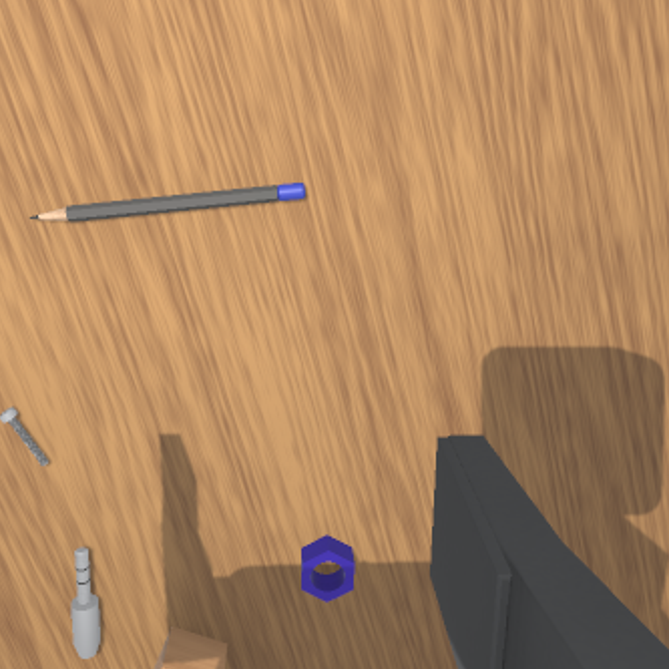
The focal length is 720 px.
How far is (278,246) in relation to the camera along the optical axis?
0.320 metres

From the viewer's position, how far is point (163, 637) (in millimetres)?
380

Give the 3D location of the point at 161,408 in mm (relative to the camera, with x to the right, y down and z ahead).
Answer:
(-82, 35, 340)

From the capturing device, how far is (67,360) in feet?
1.084

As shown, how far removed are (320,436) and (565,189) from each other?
16.0 cm

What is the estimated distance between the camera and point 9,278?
31.7 centimetres

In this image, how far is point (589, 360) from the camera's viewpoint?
345mm

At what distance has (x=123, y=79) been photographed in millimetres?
294

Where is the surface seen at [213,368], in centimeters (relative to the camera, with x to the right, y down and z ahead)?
(-5.6, 1.5, 33.6)

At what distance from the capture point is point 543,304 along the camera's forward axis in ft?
1.100

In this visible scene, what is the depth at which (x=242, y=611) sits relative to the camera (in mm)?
377
